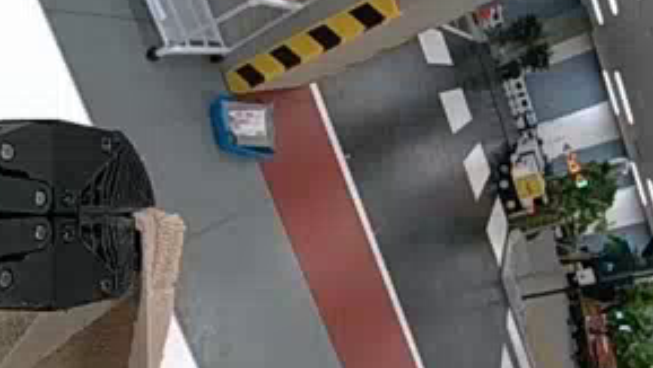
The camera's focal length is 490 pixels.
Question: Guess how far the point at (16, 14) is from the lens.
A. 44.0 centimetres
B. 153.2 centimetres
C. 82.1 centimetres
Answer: A

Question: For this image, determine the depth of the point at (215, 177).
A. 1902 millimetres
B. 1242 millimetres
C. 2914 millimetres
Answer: A

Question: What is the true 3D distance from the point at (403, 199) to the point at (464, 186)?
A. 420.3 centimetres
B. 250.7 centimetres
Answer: B

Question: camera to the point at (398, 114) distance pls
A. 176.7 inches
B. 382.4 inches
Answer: A

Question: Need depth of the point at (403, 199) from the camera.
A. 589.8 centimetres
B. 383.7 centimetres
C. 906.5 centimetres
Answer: B

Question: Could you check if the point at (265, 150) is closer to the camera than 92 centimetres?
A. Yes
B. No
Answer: B

